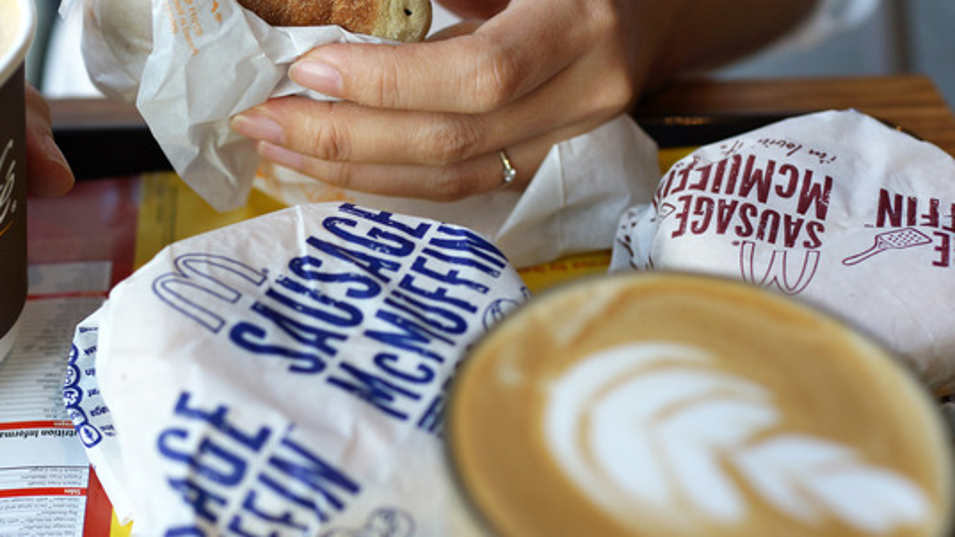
depth to the crumpled paper wrapper at <253, 59>: 43.1 centimetres
